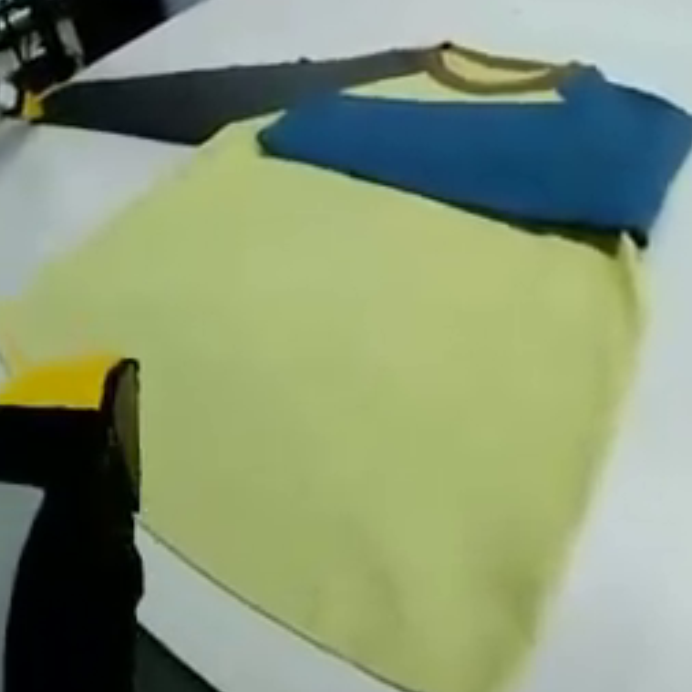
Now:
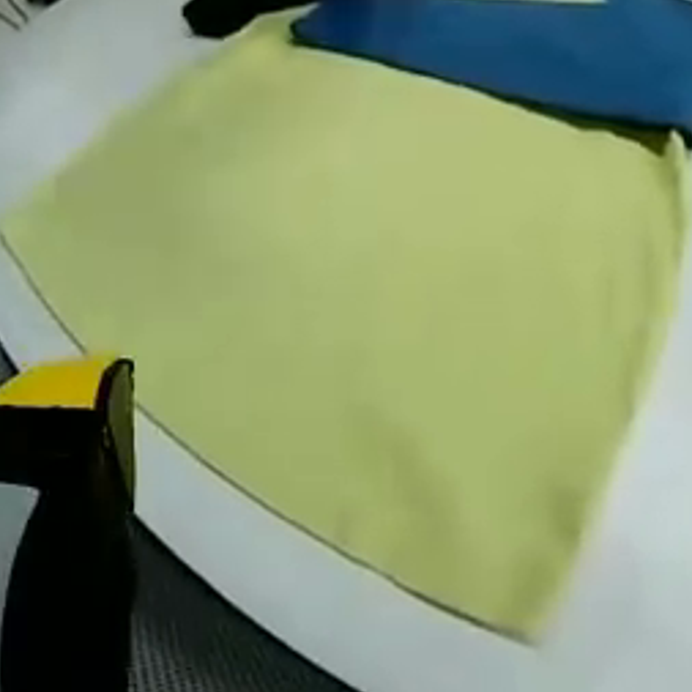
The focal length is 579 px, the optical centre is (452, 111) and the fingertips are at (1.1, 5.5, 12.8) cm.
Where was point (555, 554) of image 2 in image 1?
[514, 639]
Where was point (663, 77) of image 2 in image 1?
[616, 177]
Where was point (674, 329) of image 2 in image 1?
[628, 425]
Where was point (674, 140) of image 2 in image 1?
[625, 242]
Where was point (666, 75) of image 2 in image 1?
[618, 174]
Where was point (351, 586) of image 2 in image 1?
[321, 670]
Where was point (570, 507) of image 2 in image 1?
[526, 595]
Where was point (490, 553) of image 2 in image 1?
[452, 639]
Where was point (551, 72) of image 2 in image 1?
[506, 177]
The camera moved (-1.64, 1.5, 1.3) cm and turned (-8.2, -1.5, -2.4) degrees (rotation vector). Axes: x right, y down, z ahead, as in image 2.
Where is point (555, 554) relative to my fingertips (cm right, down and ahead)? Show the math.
Match in image 1: (514, 639)
Lens distortion: too large to triangulate
Estimated depth ≈ 14.9 cm
Right of the camera ≈ 3.4 cm
Down from the camera ≈ 14.8 cm
Offset = (right, down, depth) - fingertips = (3.4, 14.8, 14.9) - (1.1, 5.5, 12.8) = (2.3, 9.3, 2.1) cm
If I closed now, would that point be between the fingertips? no
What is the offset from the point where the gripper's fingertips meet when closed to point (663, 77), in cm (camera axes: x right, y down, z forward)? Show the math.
Match in image 1: (616, 177)
Lens distortion: too large to triangulate
Estimated depth ≈ 32.8 cm
Right of the camera ≈ 12.5 cm
Down from the camera ≈ -2.0 cm
Offset = (right, down, depth) - fingertips = (12.5, -2.0, 32.8) - (1.1, 5.5, 12.8) = (11.4, -7.5, 20.0) cm
If I closed now, would that point be between the fingertips? no
